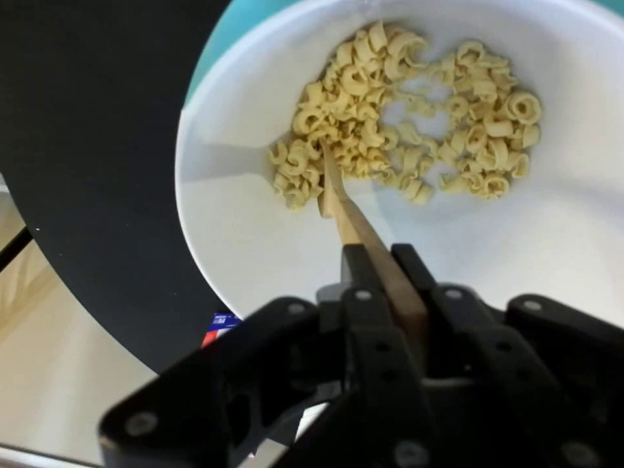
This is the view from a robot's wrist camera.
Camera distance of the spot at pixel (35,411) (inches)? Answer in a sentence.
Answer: The camera is separated from the spot at pixel (35,411) by 42.2 inches.
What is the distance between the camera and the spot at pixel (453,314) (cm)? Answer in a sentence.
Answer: The distance between the lens and the spot at pixel (453,314) is 12.0 centimeters.
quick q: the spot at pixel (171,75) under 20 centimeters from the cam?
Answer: no
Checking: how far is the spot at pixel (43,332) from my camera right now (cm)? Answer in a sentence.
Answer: From the viewpoint of this photo, the spot at pixel (43,332) is 121.7 centimeters away.
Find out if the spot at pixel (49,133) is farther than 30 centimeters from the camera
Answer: yes
